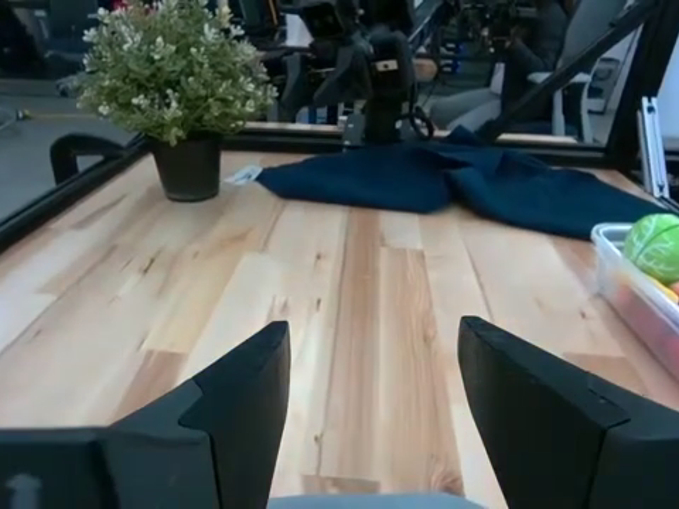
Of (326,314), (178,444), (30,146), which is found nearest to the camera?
(178,444)

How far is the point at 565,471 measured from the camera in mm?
66

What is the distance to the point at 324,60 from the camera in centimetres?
54.0

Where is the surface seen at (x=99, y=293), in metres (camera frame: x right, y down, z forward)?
(-0.201, 0.033, 0.377)

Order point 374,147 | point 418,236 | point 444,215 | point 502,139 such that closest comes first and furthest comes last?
point 418,236 < point 444,215 < point 374,147 < point 502,139

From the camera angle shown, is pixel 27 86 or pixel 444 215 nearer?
pixel 444 215

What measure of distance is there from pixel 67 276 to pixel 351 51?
1.202ft

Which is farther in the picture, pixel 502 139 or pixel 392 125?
pixel 502 139

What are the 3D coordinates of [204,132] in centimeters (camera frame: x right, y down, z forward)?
(-14.2, -12.8, 47.7)

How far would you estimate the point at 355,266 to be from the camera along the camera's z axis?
1.419 ft

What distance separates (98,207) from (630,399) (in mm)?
568

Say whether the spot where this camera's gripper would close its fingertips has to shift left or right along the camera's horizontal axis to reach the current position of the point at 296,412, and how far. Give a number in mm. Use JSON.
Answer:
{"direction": "left", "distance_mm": 34}

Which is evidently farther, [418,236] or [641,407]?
[418,236]

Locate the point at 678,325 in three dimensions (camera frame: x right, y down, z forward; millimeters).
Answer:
(214, 45, 291)

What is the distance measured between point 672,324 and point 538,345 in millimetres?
84

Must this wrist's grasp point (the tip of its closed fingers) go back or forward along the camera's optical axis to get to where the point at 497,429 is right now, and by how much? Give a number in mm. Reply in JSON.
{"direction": "back", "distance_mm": 24}

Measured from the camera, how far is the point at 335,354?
1.066ft

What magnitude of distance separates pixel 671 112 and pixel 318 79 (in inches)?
169.41

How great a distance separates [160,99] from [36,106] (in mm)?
4762

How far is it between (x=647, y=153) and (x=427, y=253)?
424 mm

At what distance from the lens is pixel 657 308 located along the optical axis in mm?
310

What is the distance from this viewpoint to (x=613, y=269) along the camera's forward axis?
36.5cm

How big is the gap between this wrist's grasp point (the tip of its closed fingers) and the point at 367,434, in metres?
0.178

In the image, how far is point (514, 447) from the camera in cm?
8.0

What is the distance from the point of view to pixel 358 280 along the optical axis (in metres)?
0.412

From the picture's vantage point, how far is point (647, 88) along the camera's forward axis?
2.191 ft

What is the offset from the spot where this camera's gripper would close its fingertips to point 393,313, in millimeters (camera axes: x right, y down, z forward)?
(36, 27, 262)
